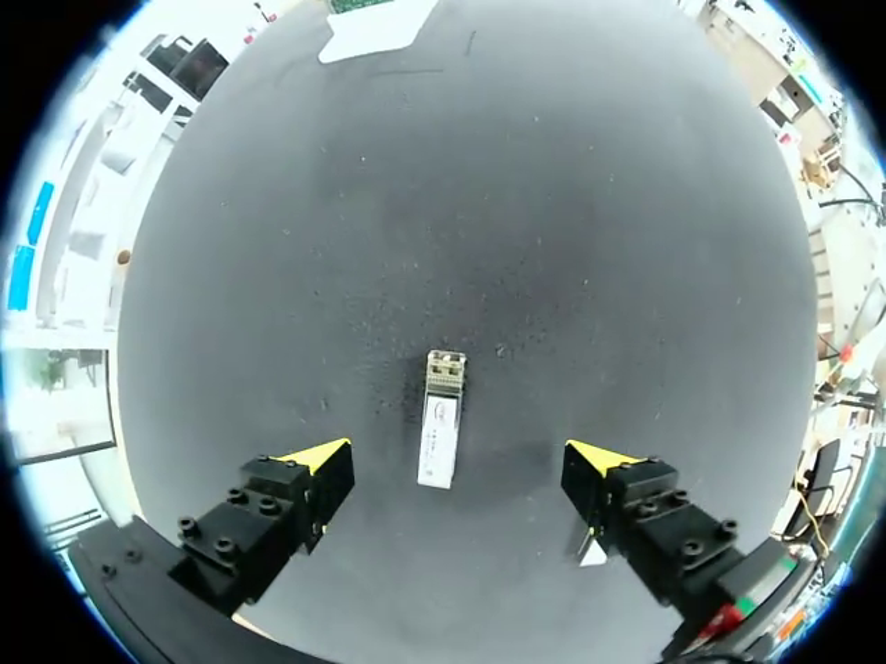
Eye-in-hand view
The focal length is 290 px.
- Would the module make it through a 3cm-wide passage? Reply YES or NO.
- YES
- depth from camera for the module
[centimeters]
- 10.7cm
